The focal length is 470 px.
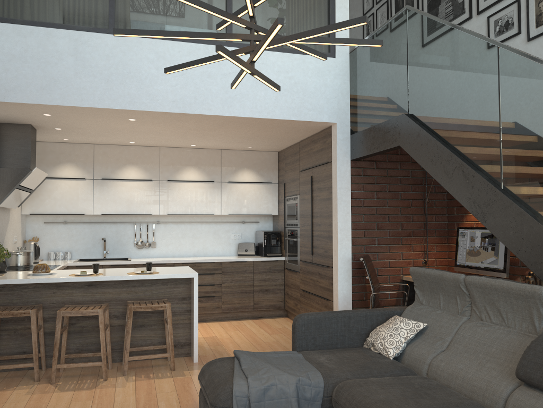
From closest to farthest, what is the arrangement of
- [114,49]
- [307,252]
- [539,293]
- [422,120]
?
[539,293] → [422,120] → [114,49] → [307,252]

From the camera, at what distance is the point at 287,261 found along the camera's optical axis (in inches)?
281

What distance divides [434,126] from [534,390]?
6.87ft

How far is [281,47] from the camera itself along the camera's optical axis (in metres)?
4.94

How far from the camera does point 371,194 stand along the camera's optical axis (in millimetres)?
5115

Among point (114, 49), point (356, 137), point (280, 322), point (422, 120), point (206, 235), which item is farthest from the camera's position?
point (206, 235)

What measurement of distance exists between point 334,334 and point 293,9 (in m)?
3.39

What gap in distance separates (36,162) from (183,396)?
3.95 meters

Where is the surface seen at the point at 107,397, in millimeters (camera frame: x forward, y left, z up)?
(3601, 1253, -1480)

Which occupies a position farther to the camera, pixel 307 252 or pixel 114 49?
pixel 307 252

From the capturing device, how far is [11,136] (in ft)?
16.4

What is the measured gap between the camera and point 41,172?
519 cm

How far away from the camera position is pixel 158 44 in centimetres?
453

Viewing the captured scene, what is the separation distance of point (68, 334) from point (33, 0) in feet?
10.1

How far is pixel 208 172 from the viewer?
671 cm

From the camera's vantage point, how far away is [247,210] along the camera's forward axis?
6849 mm

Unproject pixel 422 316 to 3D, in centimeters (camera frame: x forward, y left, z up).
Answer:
(344, -111, -82)

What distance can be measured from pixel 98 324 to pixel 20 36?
2.71 metres

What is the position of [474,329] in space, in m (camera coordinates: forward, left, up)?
(2.95, -1.27, -0.78)

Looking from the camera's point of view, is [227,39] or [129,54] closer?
[227,39]

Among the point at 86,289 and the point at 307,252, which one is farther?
the point at 307,252

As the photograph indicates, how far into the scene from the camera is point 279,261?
668 centimetres

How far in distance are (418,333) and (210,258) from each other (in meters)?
3.69
